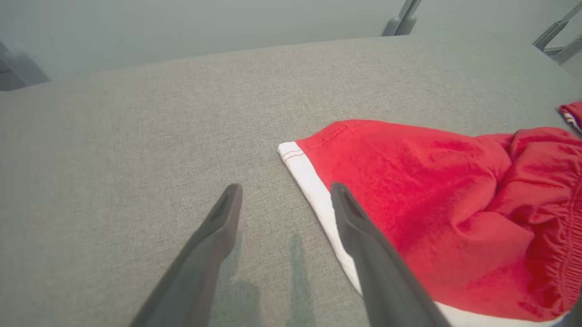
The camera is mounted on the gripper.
[request] From where this photo was taken, how far away is the spot at (367,168) in cm? Number only.
[reply] 21.1
[request] For this image, determine the depth of the spot at (212,177). Report lengths in cm. Number only.
[reply] 20.2
[request] What's the z-distance of the spot at (392,45) from the camera in cm? Number only.
[reply] 36.5
[request] Let me know the depth of the spot at (469,173). Report lengths in cm. Number only.
[reply] 18.3
[request] What's farther from the viewpoint: the spot at (178,22) or the spot at (76,279)?
[reply] spot at (178,22)
[request] Can you tell how far the spot at (212,189) is from the camera in cm? Number only.
[reply] 19.7
